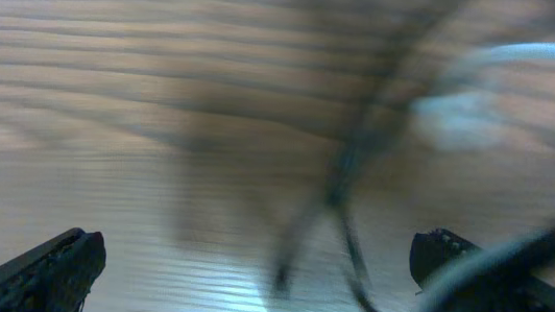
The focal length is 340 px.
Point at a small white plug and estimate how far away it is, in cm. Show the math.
Pixel: (456, 117)
Edge pixels: (415, 126), (497, 118)
Apparent size = √((497 - 415)² + (126 - 118)²) = 82 px
Real size ≈ 3.8 cm
Distance from the camera = focal length × real size / apparent size = 340 × 3.8 / 82 = 15.8 cm
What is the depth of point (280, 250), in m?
0.155
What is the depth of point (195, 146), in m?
0.166
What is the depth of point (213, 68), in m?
0.172
